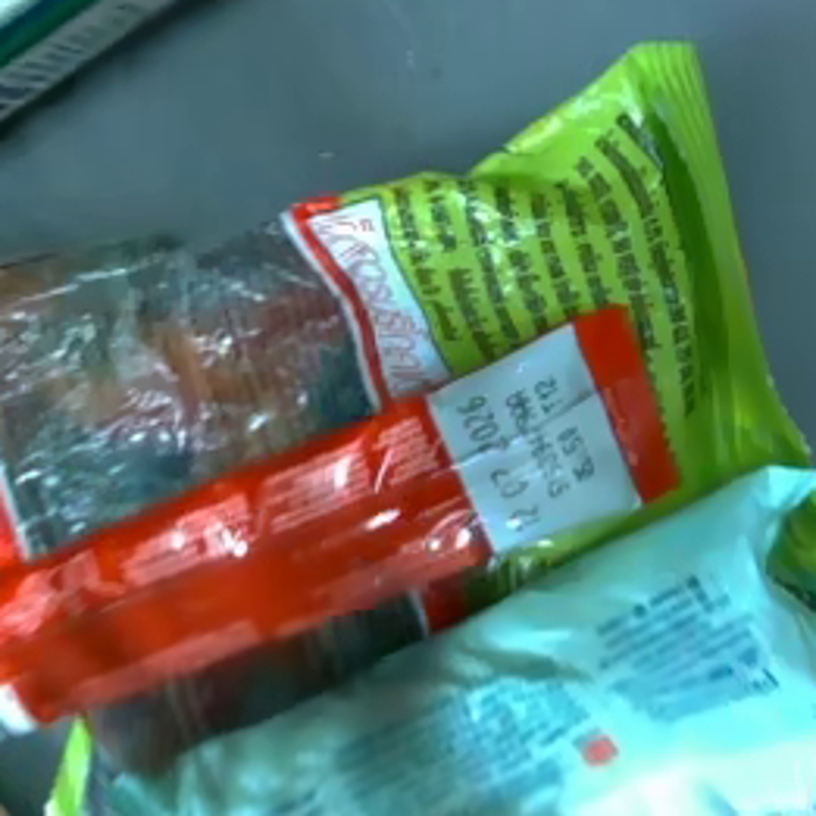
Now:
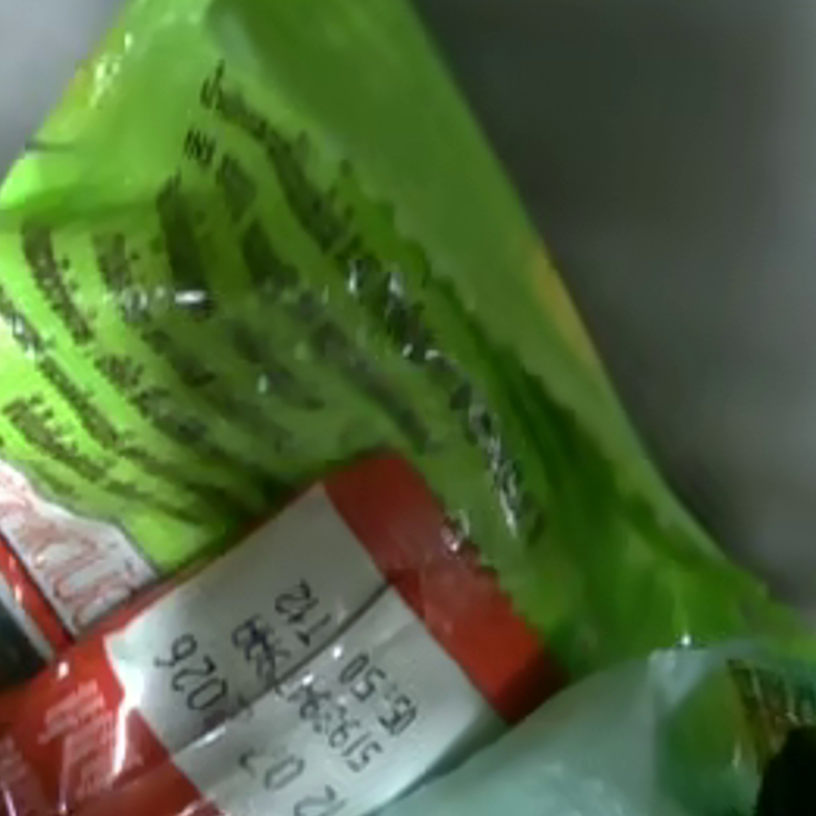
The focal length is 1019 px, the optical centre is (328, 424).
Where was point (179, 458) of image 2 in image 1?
[524, 319]
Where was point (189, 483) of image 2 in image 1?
[520, 341]
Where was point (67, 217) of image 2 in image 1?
[514, 183]
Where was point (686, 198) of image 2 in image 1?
[803, 278]
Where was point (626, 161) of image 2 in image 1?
[773, 249]
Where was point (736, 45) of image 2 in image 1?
out of view
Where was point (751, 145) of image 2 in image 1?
out of view
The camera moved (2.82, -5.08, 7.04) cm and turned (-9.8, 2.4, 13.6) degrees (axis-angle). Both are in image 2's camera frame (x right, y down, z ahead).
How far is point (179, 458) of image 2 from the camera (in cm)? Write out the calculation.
In image 1: (524, 319)
Lens distortion: small
Without the rotation = (524, 319) rotated by (9.8, -2.4, -13.6) degrees = (435, 101)
Parallax in y = 101 - 458 = -357 px
Pixels from centre = 101 - 424 = -323 px
Depth = (focal length * move down - pixels from centre * move ahead) / parallax = (1019 * (-5.08) - (-323) * 7.04) / (-357) = (-5176.52 - (-2273.92)) / (-357) = -2902.6 / (-357) = 8.1 cm
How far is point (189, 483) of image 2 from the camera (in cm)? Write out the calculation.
In image 1: (520, 341)
Lens distortion: small
Without the rotation = (520, 341) rotated by (9.8, -2.4, -13.6) degrees = (435, 125)
Parallax in y = 125 - 483 = -358 px
Pixels from centre = 125 - 424 = -299 px
Depth = (focal length * move down - pixels from centre * move ahead) / parallax = (1019 * (-5.08) - (-299) * 7.04) / (-358) = (-5176.52 - (-2104.96)) / (-358) = -3071.56 / (-358) = 8.6 cm
